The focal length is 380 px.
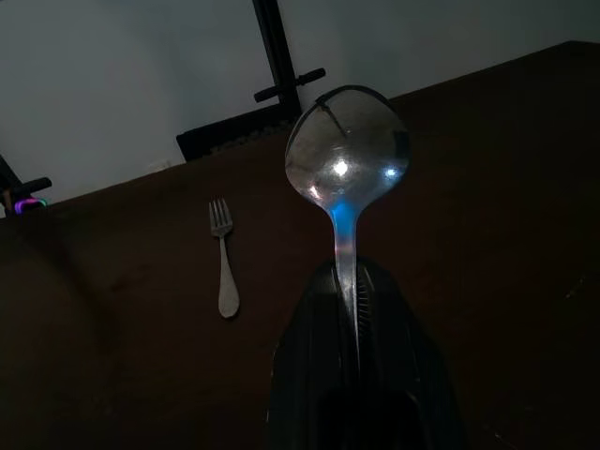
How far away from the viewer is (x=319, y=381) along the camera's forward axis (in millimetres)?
66

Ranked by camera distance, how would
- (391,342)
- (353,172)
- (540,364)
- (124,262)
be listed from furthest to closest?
(124,262)
(540,364)
(353,172)
(391,342)

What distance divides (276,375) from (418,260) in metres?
0.244

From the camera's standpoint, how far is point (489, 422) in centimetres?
19.0

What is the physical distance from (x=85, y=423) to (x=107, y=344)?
0.067 m

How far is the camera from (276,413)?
64 mm

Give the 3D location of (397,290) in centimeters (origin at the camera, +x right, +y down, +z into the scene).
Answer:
(2.3, 1.6, 9.0)

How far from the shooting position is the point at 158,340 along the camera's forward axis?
293 millimetres

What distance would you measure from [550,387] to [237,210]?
0.327 m

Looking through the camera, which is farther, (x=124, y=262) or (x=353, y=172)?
(x=124, y=262)

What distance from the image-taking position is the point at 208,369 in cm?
25.7

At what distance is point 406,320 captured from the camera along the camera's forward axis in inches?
3.11

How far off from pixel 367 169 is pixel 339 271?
0.104 ft

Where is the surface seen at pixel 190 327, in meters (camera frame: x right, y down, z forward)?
(-0.085, 0.083, 0.295)

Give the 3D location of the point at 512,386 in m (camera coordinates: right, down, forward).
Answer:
(0.113, 0.088, 0.201)

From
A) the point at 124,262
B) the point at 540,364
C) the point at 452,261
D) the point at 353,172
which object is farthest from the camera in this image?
the point at 124,262

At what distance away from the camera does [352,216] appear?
0.107 metres

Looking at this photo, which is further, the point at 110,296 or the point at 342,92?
the point at 110,296

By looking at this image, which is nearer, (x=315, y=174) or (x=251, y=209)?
(x=315, y=174)

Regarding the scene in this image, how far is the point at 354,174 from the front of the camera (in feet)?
0.358

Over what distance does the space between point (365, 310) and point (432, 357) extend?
0.057 feet

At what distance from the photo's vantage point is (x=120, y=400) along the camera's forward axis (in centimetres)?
25.5

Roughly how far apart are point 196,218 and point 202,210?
1.6 cm
